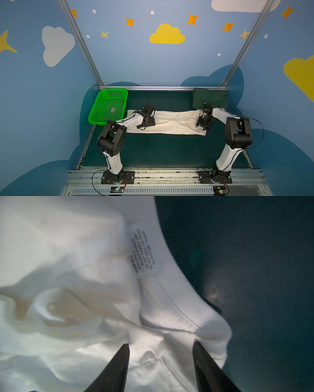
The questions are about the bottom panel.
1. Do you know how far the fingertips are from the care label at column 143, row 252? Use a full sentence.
From the fingertips, the distance to the care label at column 143, row 252 comes to 3.0 inches.
